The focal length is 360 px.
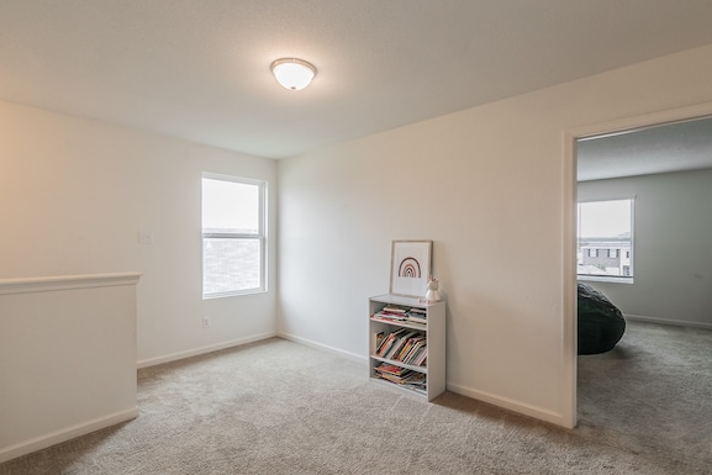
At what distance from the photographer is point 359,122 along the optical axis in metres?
3.38

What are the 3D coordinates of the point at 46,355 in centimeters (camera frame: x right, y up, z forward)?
(-193, -74, 222)

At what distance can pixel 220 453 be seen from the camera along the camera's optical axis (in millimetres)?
2144

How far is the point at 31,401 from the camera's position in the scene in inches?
84.9

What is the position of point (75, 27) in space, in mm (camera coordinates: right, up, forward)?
(-1436, 1073, 1872)

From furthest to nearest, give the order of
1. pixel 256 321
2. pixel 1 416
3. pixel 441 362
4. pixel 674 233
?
pixel 674 233
pixel 256 321
pixel 441 362
pixel 1 416

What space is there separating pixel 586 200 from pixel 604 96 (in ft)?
15.1

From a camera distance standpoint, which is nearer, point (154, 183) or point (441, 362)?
point (441, 362)

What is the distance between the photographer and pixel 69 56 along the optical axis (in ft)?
7.07

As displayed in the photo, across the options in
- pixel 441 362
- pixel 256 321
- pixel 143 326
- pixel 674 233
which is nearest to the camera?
pixel 441 362

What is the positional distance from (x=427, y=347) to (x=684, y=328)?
483cm

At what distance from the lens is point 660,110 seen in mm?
2185

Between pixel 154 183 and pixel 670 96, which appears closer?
pixel 670 96

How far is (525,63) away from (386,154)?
5.08 feet

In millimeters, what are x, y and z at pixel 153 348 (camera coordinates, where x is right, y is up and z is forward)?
(-2074, -1141, 3665)

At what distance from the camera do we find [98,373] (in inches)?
95.1

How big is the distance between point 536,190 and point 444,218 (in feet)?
2.51

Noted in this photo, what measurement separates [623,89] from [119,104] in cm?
363

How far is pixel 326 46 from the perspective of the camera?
207 centimetres

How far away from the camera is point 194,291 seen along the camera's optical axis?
13.1 ft

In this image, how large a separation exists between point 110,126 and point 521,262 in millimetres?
3805

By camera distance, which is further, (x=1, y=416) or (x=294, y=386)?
(x=294, y=386)

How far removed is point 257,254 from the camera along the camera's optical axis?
15.4 ft
